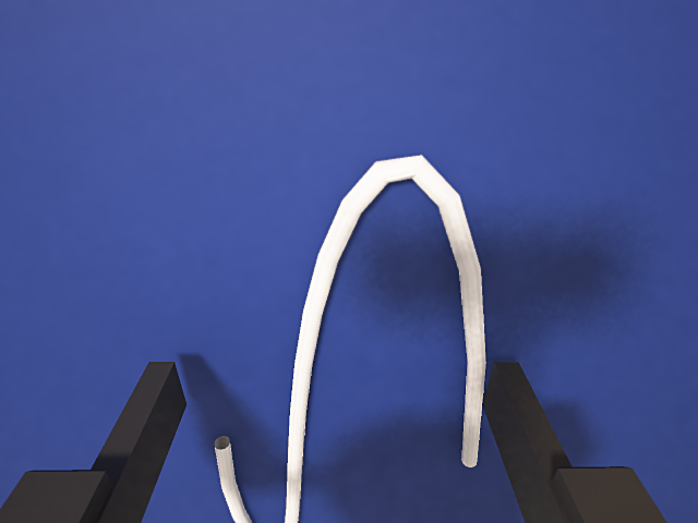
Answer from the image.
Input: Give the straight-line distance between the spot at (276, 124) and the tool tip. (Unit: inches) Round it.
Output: ~3 in.
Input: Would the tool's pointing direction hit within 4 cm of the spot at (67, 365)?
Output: No.
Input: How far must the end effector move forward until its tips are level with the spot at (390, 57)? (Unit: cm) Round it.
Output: ~1 cm.
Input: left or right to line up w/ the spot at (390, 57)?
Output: Right.
